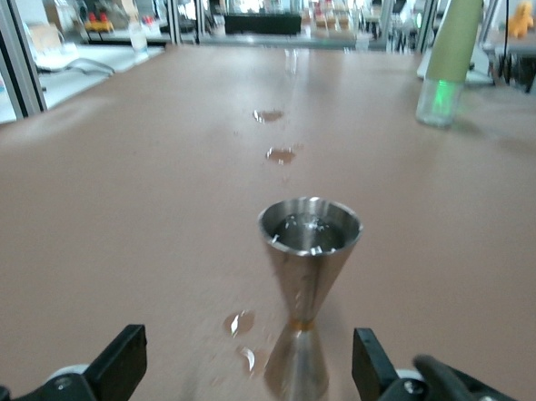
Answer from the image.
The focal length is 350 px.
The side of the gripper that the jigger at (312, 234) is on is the right.
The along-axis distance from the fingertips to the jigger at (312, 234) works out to 0.018 meters.
